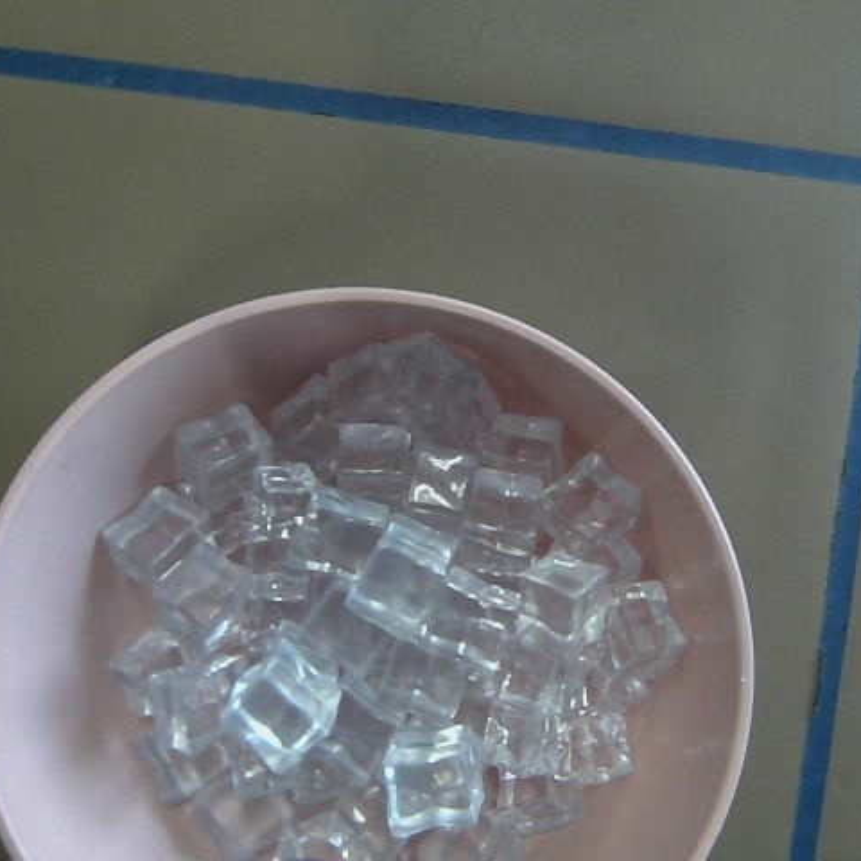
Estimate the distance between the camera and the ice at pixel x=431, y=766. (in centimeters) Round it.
Approx. 25 cm
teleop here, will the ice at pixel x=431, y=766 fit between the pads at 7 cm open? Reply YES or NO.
YES
